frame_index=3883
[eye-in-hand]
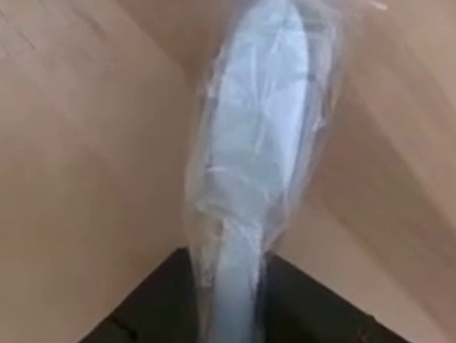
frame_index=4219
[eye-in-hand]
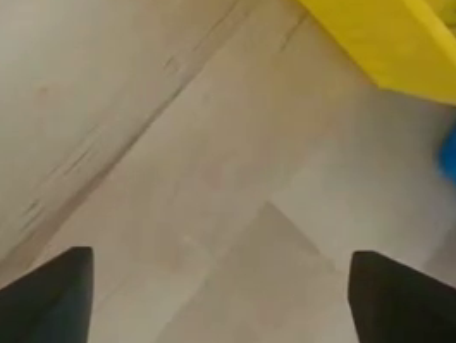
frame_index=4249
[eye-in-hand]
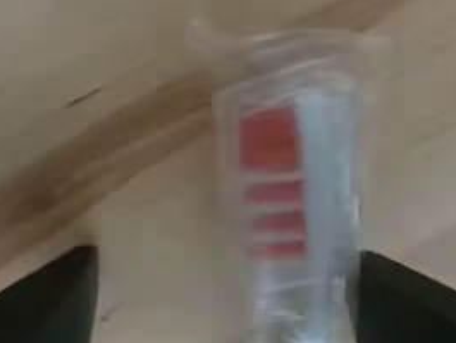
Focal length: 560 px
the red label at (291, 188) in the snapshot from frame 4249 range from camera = 104 millimeters
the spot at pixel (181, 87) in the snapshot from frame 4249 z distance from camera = 100 millimeters
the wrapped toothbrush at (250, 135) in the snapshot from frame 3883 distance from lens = 104 millimeters
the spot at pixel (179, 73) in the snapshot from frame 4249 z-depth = 99 millimeters
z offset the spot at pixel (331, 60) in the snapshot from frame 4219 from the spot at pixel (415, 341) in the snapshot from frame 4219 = 108 millimeters
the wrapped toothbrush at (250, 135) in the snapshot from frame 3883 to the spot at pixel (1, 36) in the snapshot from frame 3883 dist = 51 millimeters
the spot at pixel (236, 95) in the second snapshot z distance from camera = 180 millimeters
